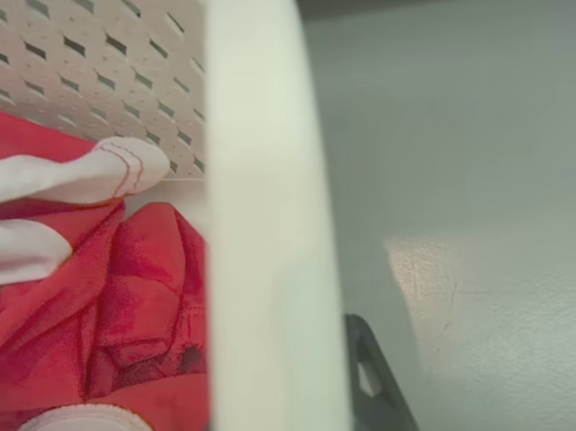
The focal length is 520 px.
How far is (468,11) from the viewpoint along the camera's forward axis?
228 mm

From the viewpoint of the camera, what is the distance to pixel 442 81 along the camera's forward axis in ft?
0.735

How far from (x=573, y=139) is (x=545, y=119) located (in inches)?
0.52

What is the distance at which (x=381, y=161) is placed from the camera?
0.220 m

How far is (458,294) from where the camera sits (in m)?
0.198

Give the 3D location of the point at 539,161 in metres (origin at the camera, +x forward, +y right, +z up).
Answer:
(0.205, 0.099, 0.022)

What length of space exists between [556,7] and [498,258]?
103 millimetres

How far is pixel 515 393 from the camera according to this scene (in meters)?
0.184

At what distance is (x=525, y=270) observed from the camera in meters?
0.196

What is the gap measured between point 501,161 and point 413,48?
0.201ft

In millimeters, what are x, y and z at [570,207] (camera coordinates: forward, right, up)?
(197, 109, 4)

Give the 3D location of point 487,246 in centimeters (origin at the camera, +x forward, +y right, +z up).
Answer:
(20.2, 7.9, -1.2)

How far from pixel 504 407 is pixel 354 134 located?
0.127 meters

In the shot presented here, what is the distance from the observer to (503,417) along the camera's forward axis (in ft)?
0.597

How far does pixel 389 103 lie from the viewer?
0.228 meters

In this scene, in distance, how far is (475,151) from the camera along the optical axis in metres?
0.213
